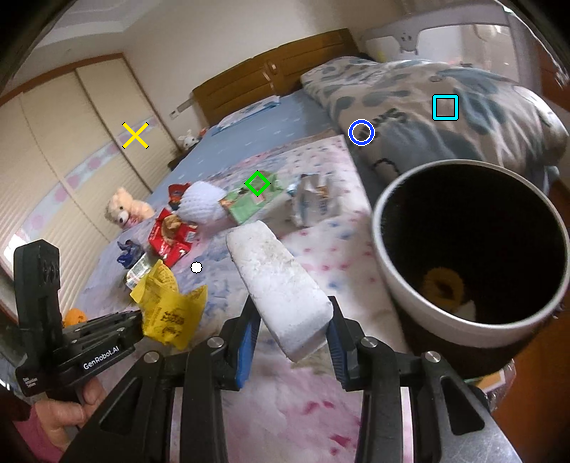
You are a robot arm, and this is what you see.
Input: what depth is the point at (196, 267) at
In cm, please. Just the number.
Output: 24.6
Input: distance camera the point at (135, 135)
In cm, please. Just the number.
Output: 164.0
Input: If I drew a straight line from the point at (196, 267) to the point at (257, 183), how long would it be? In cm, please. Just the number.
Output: 13.5
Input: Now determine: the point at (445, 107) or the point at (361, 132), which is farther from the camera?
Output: point at (361, 132)
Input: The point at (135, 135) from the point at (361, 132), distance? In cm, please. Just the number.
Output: 230.1
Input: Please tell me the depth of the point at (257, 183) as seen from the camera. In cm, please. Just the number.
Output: 28.6
